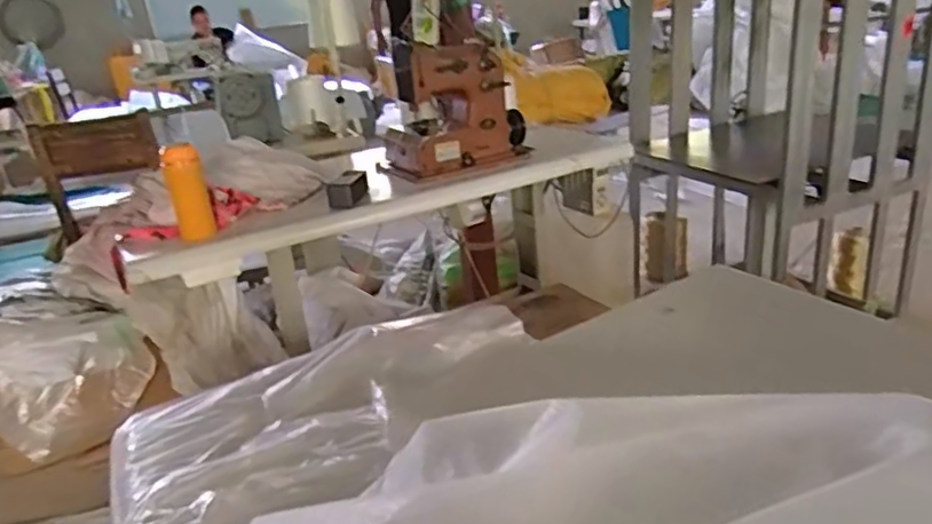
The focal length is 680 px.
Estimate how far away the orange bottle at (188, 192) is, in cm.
120.6
